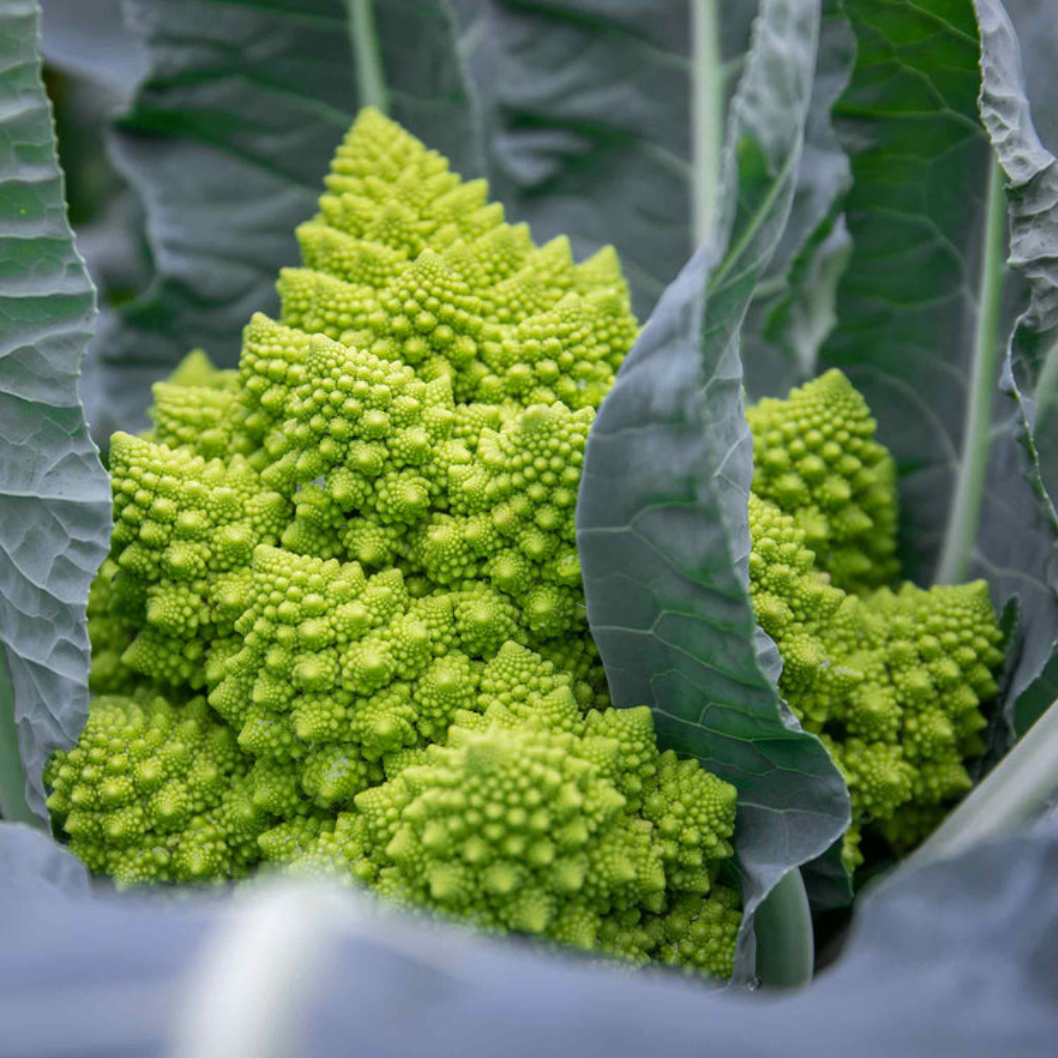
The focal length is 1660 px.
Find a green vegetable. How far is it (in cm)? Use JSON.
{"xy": [471, 597], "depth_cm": 29.9}
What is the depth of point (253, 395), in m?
0.317
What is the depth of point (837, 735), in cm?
31.5
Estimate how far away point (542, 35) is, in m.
0.378
